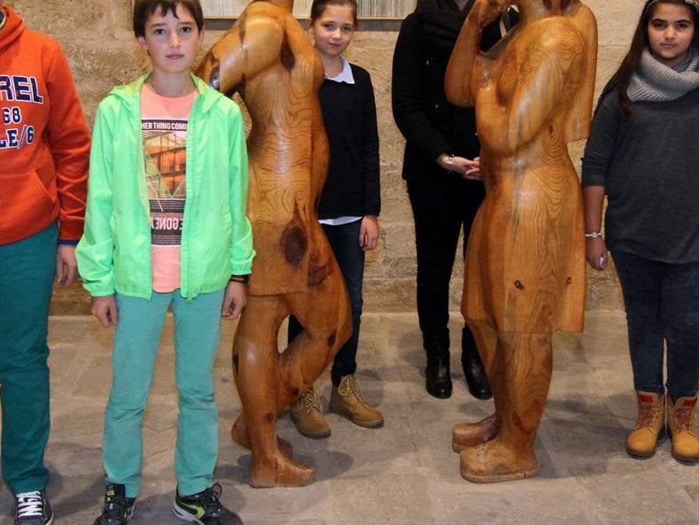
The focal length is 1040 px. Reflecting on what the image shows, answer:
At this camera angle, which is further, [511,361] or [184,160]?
[511,361]

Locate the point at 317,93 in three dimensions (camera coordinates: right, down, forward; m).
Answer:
(-0.10, -0.51, 3.16)

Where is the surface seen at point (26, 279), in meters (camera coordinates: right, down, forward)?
(-0.91, 0.05, 2.96)

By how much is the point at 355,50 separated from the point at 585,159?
1.85 metres

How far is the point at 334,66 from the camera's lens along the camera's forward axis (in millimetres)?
3474

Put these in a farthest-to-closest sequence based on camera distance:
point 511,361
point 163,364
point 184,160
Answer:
point 163,364 > point 511,361 > point 184,160

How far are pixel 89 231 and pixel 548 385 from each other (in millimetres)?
1503

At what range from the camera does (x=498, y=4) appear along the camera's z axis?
124 inches

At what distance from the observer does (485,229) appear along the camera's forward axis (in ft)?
10.6

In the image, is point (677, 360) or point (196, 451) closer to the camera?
point (196, 451)

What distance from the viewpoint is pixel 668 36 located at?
3217 millimetres

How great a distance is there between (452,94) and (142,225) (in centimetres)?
116

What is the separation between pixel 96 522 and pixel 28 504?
0.24 metres

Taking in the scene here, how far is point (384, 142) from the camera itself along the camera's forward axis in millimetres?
5152

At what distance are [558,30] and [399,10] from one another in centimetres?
210

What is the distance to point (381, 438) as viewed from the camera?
12.2 ft

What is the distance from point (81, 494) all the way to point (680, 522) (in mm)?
1835

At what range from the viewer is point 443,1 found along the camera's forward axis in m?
3.74

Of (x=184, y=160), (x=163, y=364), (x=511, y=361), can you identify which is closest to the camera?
(x=184, y=160)

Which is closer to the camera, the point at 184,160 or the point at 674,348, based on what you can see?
the point at 184,160

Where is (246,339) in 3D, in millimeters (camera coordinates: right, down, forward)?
(-315, 237, 3216)

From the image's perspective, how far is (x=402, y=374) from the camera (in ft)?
14.4

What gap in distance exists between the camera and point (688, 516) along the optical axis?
3156 millimetres
